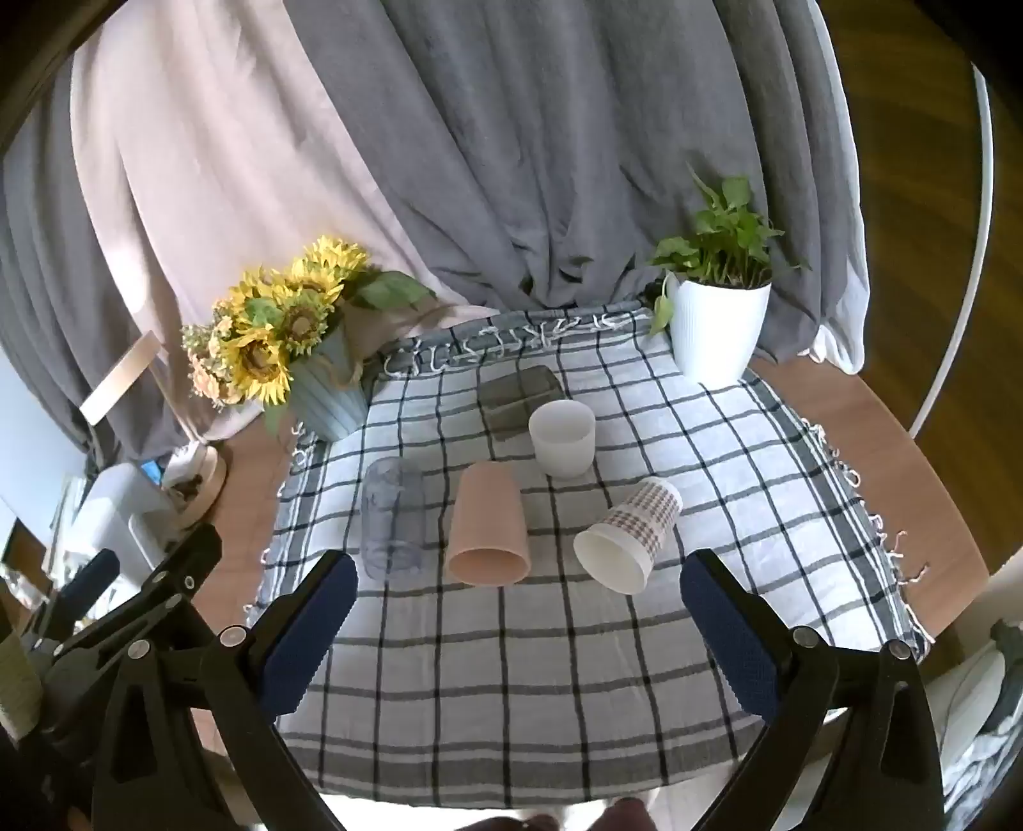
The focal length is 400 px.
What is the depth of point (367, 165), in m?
0.45
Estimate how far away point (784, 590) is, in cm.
28.1
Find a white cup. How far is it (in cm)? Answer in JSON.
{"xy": [562, 428], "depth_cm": 39.5}
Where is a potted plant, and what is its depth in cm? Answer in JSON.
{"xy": [715, 289], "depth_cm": 37.6}
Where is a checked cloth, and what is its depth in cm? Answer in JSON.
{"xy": [555, 688], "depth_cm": 27.5}
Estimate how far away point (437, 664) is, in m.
0.30
